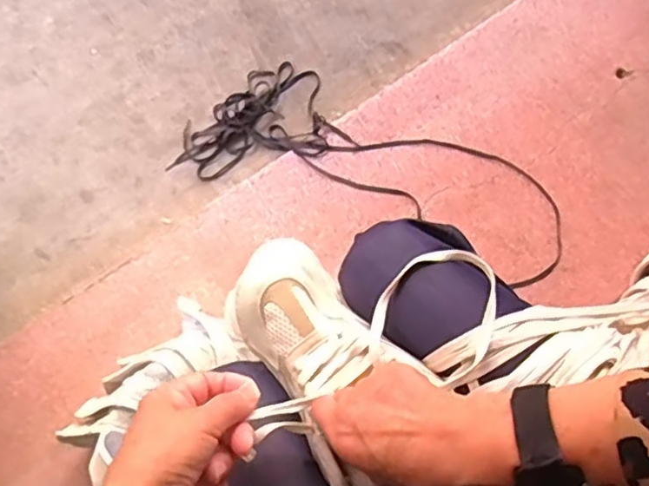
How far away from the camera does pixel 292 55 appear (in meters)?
1.090

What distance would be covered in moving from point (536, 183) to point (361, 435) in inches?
27.49

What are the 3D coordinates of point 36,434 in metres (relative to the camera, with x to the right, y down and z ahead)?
(-0.394, 0.263, 0.897)

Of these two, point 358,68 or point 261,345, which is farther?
point 358,68

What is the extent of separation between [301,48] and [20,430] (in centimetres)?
73.1

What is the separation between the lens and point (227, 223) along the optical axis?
98.2 centimetres

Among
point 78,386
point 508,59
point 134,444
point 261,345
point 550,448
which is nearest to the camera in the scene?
point 550,448

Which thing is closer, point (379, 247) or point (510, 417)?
point (510, 417)

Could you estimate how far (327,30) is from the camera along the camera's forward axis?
1.104 m

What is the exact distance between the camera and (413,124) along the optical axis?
101.9 cm

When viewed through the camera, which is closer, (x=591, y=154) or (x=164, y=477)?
(x=164, y=477)

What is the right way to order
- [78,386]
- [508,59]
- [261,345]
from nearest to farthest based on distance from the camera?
[261,345]
[78,386]
[508,59]

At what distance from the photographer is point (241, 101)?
1045mm

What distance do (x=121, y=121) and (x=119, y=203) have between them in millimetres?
152

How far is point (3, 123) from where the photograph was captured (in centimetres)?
110.5

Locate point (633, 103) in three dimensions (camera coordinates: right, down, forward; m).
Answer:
(0.515, -0.232, 1.021)

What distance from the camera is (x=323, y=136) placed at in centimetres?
101.7

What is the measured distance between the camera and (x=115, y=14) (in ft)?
3.836

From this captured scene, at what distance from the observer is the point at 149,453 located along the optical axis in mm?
347

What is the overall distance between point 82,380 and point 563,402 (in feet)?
2.480

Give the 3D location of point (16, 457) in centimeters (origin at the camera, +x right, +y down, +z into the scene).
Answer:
(-41.8, 29.2, 88.9)

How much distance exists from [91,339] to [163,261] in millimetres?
150

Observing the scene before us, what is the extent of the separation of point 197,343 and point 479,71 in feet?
2.108
